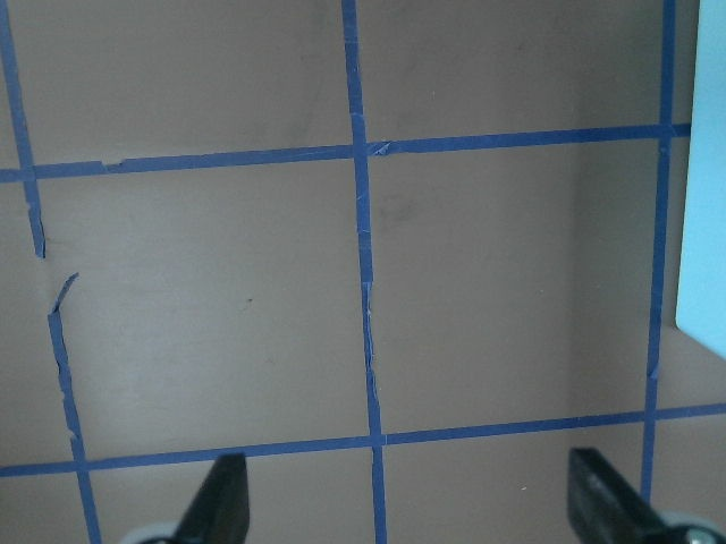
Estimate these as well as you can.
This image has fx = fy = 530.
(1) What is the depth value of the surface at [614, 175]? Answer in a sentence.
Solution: That's 0.415 metres.
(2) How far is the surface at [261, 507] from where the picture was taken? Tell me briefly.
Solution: Around 0.459 metres.
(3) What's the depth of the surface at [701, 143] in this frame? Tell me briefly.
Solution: Looks like 0.398 metres.
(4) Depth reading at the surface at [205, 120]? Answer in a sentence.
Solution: The camera is 0.390 metres from the surface at [205, 120].
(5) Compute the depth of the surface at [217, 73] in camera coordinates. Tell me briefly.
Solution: Roughly 0.383 metres.
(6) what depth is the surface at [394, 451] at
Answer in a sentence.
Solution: I'd estimate 0.455 metres.
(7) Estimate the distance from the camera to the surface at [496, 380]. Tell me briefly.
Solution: Close to 0.447 metres.
